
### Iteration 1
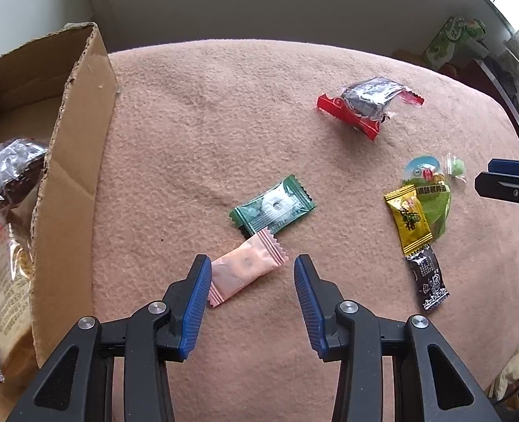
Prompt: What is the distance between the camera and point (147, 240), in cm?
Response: Around 12.7 cm.


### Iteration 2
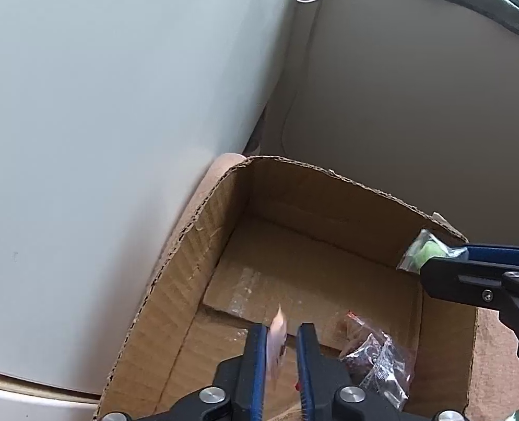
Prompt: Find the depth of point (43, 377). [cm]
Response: It's 10.4 cm away.

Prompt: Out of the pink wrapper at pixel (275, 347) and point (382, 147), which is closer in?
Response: The pink wrapper at pixel (275, 347) sits closer.


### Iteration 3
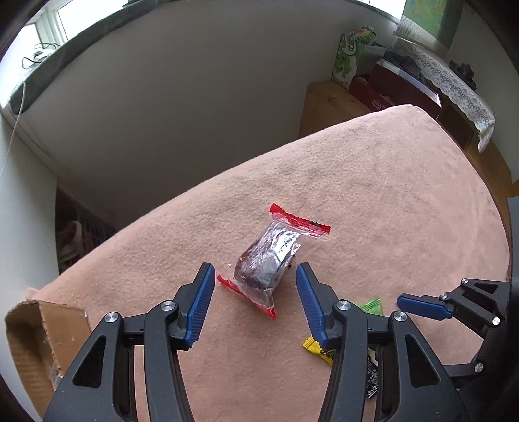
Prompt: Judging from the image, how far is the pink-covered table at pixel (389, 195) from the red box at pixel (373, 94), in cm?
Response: That's roughly 64.2 cm.


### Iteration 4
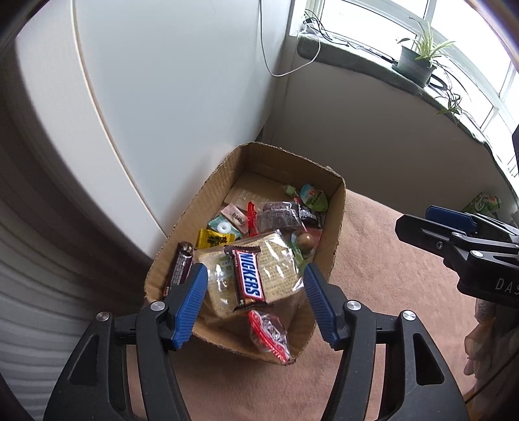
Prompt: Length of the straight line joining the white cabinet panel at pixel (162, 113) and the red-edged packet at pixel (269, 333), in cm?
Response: It comes to 22.1 cm.

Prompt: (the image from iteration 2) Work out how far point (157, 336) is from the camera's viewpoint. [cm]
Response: About 15.2 cm from the camera.

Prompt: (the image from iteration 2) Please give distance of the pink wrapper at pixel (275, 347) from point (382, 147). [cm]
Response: It's about 66.3 cm.

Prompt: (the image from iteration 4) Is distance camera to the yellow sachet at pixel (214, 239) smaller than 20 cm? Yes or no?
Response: No

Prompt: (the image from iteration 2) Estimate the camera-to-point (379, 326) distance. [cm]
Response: Looks like 20.0 cm.

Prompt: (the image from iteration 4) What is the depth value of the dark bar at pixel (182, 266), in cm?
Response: Maybe 20.5 cm.

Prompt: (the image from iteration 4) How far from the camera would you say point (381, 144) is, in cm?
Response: I'd estimate 60.8 cm.

